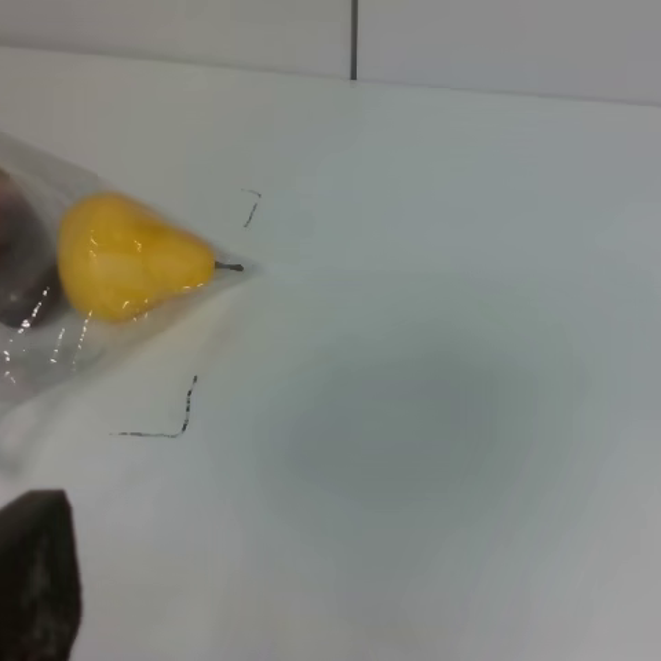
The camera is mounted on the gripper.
Q: Would you say the pear near (128, 262) is less than 19 inches from the gripper's fingertips? Answer yes or no.
A: yes
